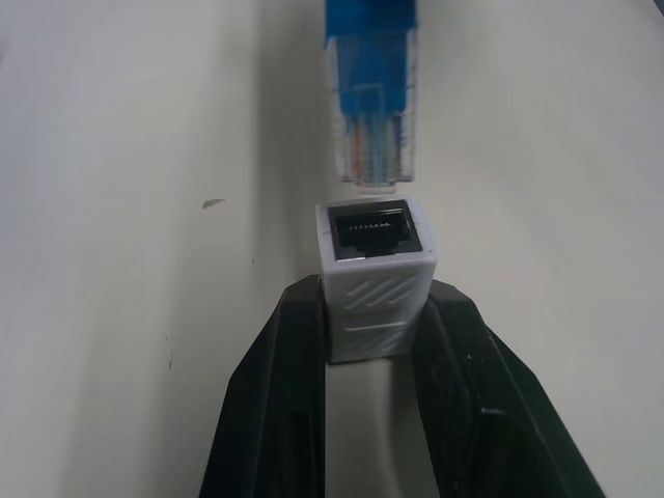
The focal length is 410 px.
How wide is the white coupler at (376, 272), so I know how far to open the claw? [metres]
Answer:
My estimate is 0.020 metres.
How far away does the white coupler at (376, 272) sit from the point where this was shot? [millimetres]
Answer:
Depth: 74 millimetres.
